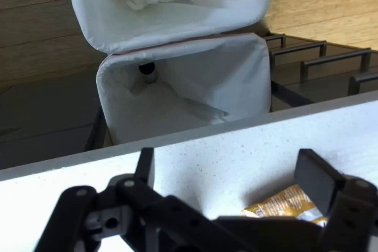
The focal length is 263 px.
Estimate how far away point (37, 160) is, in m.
0.436
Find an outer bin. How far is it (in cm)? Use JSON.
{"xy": [173, 25], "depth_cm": 53.3}
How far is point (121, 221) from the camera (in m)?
0.116
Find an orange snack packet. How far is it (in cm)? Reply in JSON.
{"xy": [284, 200], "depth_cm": 42.8}
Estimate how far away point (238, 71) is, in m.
0.605
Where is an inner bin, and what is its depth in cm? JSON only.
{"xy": [222, 71], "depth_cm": 61.5}
